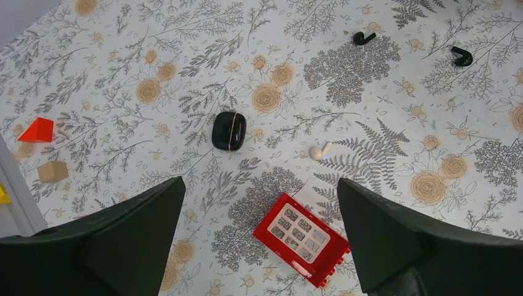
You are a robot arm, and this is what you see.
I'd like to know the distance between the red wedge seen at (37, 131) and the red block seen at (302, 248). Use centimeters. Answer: About 42.4 cm apart.
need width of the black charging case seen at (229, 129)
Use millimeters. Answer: Around 44 mm across.
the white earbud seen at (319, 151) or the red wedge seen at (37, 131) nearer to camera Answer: That's the white earbud.
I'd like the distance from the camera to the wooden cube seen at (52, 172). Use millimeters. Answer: Close to 381 mm.
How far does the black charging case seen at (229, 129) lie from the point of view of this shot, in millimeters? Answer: Its depth is about 350 mm.
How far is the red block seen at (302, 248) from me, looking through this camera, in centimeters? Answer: The depth is 33.6 cm.
